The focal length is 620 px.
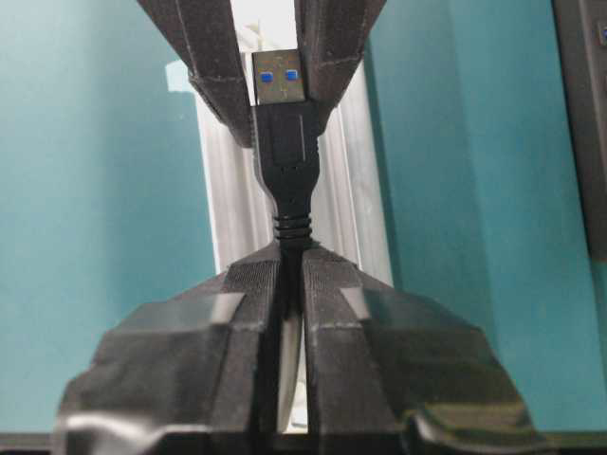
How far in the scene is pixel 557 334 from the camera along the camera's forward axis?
24.4 cm

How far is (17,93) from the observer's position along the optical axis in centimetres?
23.5

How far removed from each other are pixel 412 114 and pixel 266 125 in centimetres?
10.8

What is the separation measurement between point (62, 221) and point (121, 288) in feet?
0.112

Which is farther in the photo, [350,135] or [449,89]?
[449,89]

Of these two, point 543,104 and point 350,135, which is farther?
point 543,104

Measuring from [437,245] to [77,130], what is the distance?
146 millimetres

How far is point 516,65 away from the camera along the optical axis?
249mm

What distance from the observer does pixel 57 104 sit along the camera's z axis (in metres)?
0.236

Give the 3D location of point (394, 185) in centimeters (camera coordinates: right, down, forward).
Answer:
(3.7, -2.0, 24.2)

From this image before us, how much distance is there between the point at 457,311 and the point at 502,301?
18 mm

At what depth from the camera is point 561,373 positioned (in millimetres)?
243

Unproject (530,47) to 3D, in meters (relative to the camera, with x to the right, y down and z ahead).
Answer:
(0.094, -0.077, 0.250)

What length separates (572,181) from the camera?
0.247 metres

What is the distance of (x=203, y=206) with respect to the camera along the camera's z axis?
0.237 meters

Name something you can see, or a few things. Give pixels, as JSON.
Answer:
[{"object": "cord", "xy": [293, 223]}]

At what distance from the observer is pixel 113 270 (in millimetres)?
234
